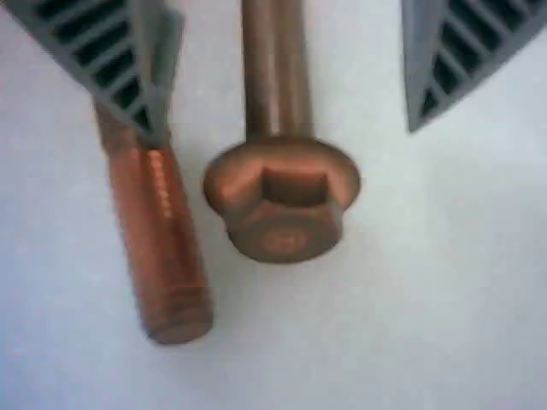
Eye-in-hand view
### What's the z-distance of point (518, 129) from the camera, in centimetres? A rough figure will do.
~14 centimetres

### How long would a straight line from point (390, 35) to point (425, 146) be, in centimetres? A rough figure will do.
~4 centimetres

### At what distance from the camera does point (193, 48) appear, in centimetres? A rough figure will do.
~13 centimetres

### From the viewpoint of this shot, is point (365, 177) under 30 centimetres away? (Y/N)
Y

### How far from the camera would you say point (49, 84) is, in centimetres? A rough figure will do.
~13 centimetres

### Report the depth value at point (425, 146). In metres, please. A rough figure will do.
~0.15 metres

